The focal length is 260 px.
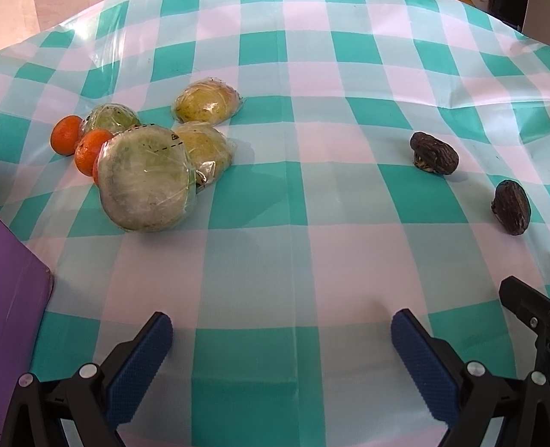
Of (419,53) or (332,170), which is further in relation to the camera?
(419,53)

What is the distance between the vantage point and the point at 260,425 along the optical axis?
8.5cm

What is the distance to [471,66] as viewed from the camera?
0.792ft

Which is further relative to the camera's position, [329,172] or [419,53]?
[419,53]

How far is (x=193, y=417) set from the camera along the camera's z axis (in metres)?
0.087

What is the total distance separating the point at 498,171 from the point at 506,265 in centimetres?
11.9

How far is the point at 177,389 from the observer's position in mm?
95

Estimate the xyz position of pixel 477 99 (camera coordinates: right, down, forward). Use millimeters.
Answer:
(248, -159, 229)

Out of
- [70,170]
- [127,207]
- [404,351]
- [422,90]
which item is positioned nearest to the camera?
[404,351]

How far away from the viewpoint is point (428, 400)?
63 millimetres

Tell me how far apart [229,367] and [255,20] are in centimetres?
36.9

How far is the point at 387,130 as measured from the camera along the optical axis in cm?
21.5

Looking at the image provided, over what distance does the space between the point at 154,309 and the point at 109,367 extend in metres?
0.057

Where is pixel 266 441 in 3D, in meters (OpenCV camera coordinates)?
(-0.004, 0.088, 0.081)

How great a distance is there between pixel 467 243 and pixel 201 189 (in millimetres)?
178

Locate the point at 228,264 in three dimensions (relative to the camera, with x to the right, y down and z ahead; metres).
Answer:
(-0.024, 0.021, 0.135)

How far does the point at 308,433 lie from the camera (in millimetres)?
82

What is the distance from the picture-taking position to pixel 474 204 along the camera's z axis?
0.158 meters

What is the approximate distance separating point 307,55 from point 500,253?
28.2 centimetres

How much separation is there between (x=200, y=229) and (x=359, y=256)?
91mm

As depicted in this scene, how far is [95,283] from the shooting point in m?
0.128

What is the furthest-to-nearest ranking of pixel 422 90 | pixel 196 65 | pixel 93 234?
pixel 196 65, pixel 422 90, pixel 93 234

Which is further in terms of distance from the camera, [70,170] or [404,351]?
[70,170]
